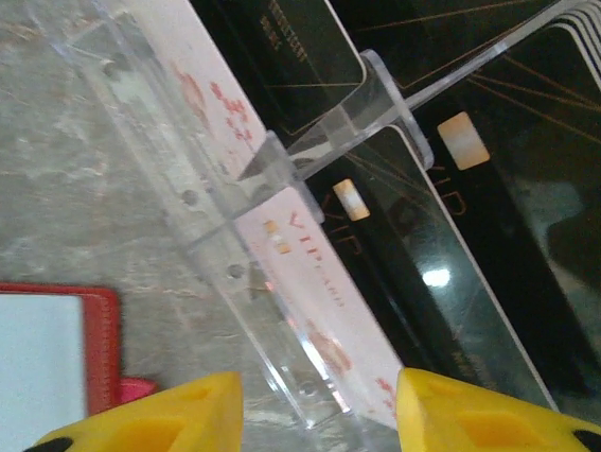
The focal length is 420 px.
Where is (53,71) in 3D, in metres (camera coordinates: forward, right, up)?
(0.176, -0.103, 0.064)

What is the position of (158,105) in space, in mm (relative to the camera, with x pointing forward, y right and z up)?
(176, -59, 50)

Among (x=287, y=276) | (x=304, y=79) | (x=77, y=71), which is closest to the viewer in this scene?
(x=304, y=79)

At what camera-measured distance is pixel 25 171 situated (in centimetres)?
18.0

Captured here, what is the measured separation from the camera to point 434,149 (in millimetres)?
88

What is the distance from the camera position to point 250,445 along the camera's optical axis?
0.617ft

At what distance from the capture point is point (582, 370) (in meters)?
0.09

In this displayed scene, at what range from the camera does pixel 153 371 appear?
0.19m

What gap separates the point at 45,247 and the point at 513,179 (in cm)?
18.5

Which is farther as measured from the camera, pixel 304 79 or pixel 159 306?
pixel 159 306

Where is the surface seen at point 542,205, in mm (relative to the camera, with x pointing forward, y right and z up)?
(77, 46, 4)

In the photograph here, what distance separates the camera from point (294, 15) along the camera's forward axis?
3.61 inches

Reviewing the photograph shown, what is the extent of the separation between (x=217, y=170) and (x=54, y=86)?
3.01 inches

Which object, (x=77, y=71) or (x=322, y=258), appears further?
(x=77, y=71)

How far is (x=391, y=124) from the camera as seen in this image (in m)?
0.09

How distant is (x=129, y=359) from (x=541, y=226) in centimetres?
17.4

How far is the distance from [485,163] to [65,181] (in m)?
0.17

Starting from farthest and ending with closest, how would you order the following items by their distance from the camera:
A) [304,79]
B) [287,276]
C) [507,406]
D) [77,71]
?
1. [77,71]
2. [287,276]
3. [304,79]
4. [507,406]

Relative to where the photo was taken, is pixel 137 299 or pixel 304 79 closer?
pixel 304 79

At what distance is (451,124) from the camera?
8.3cm

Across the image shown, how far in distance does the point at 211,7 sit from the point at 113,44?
8.9cm

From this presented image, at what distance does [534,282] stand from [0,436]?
0.749 ft

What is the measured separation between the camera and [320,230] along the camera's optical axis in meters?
0.11
